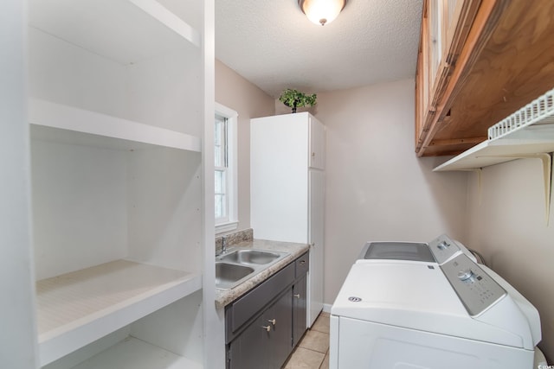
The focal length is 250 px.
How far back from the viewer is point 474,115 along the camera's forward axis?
4.00ft

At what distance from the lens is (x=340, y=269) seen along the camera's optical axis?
2.88 metres

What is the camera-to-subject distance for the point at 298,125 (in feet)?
8.03

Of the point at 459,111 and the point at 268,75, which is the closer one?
the point at 459,111

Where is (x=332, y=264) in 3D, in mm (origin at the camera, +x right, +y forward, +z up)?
(654, 2918, -943)

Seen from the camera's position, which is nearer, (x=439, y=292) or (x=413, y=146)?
(x=439, y=292)

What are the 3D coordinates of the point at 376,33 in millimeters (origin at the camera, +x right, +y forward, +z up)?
(715, 1781, 1083)

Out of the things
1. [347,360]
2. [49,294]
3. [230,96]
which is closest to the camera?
[49,294]

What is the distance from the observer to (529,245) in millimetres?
1208

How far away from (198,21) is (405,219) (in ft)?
8.34

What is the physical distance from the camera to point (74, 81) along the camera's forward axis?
3.28ft

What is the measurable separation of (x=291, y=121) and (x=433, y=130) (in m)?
1.33

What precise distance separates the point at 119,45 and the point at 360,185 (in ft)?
8.03

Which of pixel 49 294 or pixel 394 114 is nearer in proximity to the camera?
pixel 49 294

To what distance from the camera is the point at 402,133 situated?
261 centimetres

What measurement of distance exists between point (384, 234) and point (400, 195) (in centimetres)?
45

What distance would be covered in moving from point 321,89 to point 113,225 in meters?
2.44

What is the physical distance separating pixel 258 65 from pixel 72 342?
2.24 metres

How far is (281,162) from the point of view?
2.53m

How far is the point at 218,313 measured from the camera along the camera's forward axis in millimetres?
1218

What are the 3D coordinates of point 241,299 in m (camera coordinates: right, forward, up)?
(-0.20, 1.40, -0.65)

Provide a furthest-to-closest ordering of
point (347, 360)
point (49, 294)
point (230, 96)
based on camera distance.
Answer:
1. point (230, 96)
2. point (347, 360)
3. point (49, 294)

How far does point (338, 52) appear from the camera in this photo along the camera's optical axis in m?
2.03
